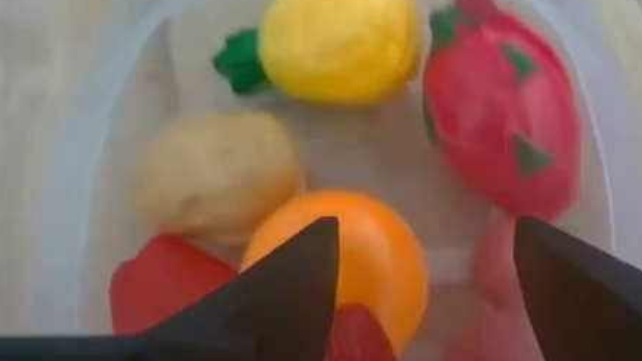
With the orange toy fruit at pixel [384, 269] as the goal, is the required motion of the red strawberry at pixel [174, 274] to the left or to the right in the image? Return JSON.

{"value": "right"}

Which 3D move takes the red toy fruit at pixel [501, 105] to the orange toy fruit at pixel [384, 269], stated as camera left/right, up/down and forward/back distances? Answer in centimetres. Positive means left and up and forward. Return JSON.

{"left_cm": 3.4, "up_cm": -4.4, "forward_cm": -1.9}

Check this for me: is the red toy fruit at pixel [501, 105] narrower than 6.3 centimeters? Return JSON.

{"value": true}

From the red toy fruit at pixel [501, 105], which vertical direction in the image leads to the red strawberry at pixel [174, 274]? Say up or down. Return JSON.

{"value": "down"}

